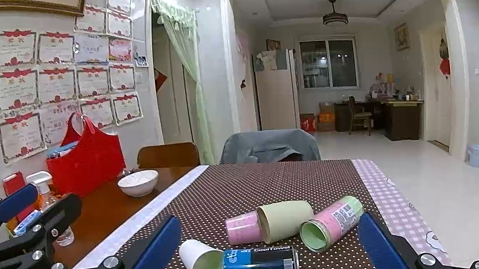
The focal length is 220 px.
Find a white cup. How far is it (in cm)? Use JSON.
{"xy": [201, 263], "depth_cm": 31.0}
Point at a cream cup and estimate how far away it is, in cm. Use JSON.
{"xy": [287, 220], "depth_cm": 41.1}
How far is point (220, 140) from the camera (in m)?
2.626
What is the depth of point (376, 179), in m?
0.646
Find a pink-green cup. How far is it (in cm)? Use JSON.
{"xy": [332, 223], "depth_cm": 37.2}
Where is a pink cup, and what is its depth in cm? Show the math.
Location: (243, 227)
Edge pixels: (226, 233), (259, 225)
Size in pixels = √((259 - 226)² + (233 - 225)²) = 34 px
True size ≈ 6.6 cm
Distance = focal length × true size / size in pixels = 220 × 6.6 / 34 = 42.7 cm
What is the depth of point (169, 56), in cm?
222.6
